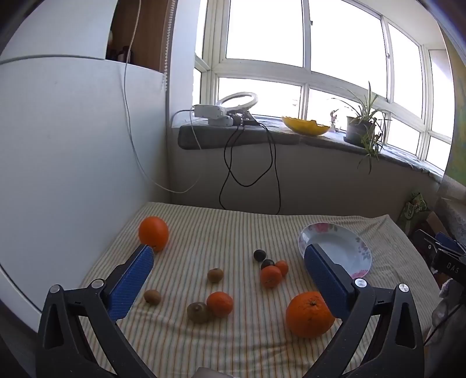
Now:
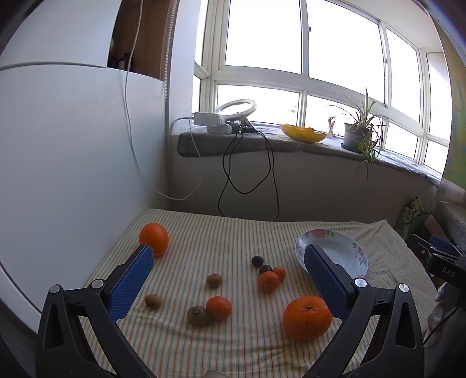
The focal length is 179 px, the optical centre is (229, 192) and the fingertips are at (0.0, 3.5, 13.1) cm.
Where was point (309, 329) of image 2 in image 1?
[312, 326]
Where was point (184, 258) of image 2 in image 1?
[184, 252]
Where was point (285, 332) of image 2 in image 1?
[287, 329]
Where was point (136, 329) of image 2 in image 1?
[135, 326]
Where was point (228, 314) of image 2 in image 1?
[229, 311]
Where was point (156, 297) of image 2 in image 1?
[156, 292]
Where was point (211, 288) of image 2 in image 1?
[212, 283]
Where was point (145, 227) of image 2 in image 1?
[144, 221]
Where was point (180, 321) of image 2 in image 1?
[180, 317]
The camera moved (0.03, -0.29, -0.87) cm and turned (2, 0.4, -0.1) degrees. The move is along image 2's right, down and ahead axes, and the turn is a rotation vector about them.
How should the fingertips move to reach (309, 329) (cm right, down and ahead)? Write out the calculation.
Same point in image 1: (312, 326)
Lens distortion: too large to triangulate
Depth by eye ≈ 15.7 cm
Right of the camera ≈ 9.9 cm
Down from the camera ≈ 17.2 cm
From the fingertips = (right, down, depth) − fingertips = (9.9, 17.2, 15.7) − (0.0, 3.5, 13.1) = (9.9, 13.7, 2.6) cm
Between the fingers? no
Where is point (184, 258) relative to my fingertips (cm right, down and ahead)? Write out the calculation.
Same point in image 1: (184, 252)
Lens distortion: small
Corrected for the turn = (184, 252) rotated by (-2, -0.4, 0.1) degrees = (182, 259)
Disparity in x = 182 − 184 = -2 px, too small to triangulate
Depth by eye ≈ 33.3 cm
Right of the camera ≈ -9.0 cm
Down from the camera ≈ 13.2 cm
From the fingertips = (right, down, depth) − fingertips = (-9.0, 13.2, 33.3) − (0.0, 3.5, 13.1) = (-9.0, 9.7, 20.2) cm
Between the fingers? no
